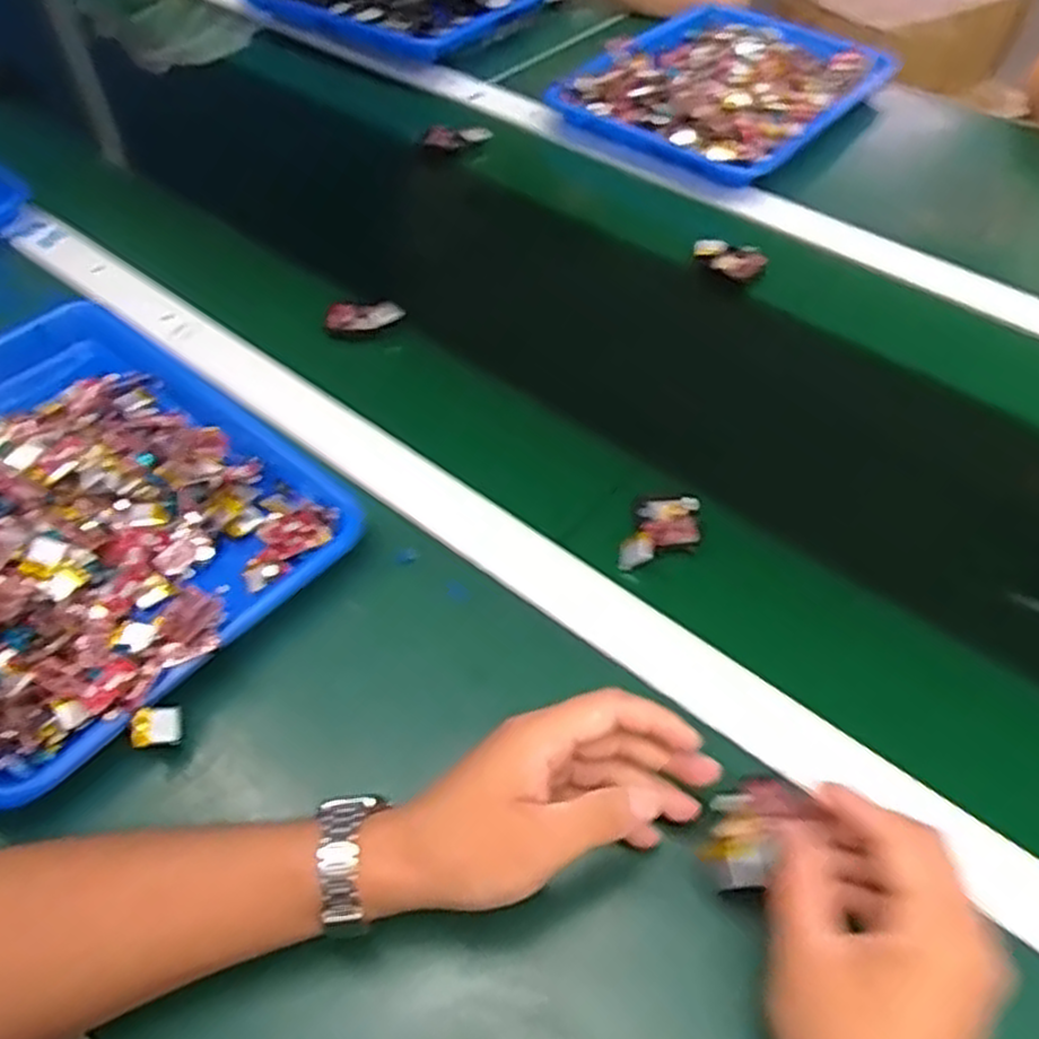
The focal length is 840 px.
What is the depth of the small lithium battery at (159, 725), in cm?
43.7
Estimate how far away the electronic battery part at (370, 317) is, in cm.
66.2
